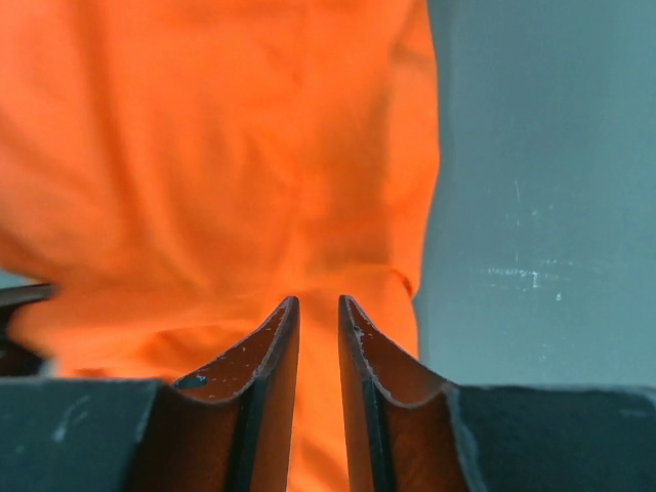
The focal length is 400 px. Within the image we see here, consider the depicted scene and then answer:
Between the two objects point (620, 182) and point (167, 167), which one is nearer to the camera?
point (620, 182)

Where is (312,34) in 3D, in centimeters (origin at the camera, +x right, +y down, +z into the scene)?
(-0.6, -7.6, 14.0)

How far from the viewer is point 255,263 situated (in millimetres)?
166

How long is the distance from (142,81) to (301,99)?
0.06 m

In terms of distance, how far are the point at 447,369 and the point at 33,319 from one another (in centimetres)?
18.4

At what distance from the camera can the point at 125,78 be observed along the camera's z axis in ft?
0.51

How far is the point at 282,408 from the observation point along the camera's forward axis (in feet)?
0.24

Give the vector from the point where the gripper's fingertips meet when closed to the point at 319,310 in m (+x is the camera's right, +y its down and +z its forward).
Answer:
(0.000, 0.005, 0.016)

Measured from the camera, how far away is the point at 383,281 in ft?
0.52

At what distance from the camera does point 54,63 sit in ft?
0.52

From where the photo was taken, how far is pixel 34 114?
0.17 m

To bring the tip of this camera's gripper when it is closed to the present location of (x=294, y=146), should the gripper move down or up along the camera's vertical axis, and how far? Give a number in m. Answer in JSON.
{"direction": "up", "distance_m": 0.059}

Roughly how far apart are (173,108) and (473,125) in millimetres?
114

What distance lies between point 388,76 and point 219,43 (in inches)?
2.53

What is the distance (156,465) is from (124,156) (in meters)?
0.16

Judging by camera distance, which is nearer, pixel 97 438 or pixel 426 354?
pixel 97 438

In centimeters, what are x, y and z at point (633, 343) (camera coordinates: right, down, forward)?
(12.1, 3.7, 15.7)

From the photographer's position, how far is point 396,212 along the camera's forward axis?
151 mm

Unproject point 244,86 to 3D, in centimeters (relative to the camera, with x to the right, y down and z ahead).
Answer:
(-3.2, -6.1, 15.1)

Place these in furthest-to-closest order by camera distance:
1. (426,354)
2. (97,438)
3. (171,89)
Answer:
1. (426,354)
2. (171,89)
3. (97,438)

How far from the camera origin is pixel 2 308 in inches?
6.49

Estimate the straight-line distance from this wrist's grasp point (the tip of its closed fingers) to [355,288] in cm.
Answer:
1.9

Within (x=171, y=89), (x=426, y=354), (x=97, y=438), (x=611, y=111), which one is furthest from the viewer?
(x=426, y=354)

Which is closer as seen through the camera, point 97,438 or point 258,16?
point 97,438

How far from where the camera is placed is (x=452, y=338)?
6.74 inches

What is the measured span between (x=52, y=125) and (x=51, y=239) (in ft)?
0.16

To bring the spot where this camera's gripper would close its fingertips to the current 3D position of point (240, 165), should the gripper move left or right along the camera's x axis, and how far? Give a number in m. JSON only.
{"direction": "left", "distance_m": 0.031}
